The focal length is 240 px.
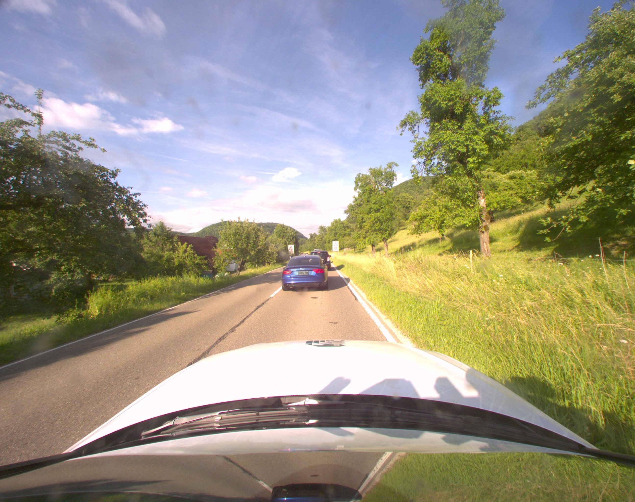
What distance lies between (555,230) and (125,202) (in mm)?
16636

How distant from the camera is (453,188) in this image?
9.11 meters

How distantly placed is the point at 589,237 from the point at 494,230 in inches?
255

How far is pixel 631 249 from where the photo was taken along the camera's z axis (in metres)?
6.47

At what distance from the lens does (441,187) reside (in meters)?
9.44

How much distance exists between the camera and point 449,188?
9.25m

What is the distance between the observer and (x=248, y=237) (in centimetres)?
2648

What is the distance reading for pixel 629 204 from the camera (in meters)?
5.22

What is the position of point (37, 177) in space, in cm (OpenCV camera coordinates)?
(-818, -203, 683)

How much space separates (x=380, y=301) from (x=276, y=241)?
4452cm

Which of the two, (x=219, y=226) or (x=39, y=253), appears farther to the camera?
(x=219, y=226)

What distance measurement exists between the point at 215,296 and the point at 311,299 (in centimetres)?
388

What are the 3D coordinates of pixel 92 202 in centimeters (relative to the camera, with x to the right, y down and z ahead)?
(-839, -171, 871)

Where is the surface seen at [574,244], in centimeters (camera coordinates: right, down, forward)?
(881, -17, 829)

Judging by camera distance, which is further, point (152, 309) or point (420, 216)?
point (420, 216)

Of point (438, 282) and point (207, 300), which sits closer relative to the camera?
point (438, 282)

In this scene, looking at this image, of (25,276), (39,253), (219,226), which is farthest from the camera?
(219,226)

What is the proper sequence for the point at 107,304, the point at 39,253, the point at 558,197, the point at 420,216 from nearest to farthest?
the point at 39,253
the point at 558,197
the point at 107,304
the point at 420,216

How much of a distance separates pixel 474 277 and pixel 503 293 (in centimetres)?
137

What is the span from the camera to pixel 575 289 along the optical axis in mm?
3888

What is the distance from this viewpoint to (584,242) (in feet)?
26.6

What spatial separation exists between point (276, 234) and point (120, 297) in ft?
150

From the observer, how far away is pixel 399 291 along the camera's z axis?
729 cm
